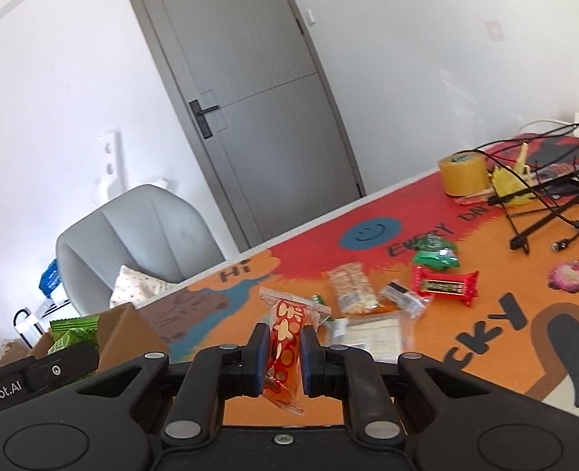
- In terms of distance to the camera, which is greater: pixel column 34, row 149 or pixel column 347, row 271?
- Pixel column 34, row 149
- If I'm looking through this camera, how far away is pixel column 227, row 82?
- Approximately 170 cm
- Estimate the real-world distance between pixel column 347, row 271 and pixel column 232, row 12.
- Approximately 180 cm
- pixel column 536, row 193 or pixel column 276, row 86 nearer to camera
- Pixel column 536, row 193
